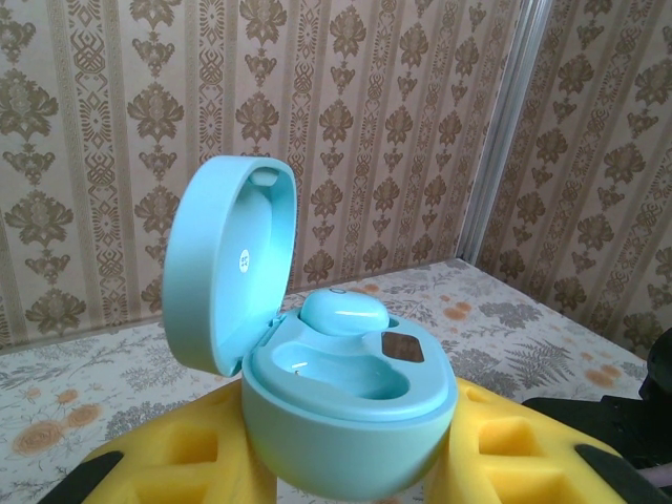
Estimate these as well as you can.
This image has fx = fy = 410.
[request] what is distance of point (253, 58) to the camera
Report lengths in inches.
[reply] 22.5 in
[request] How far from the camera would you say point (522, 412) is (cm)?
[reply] 7.0 cm
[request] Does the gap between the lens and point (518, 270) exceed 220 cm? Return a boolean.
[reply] false
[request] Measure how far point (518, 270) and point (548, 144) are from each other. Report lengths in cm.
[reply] 28.2 cm
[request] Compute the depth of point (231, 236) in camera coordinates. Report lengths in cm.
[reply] 8.5 cm
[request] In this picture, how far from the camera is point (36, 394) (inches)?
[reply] 18.0 in
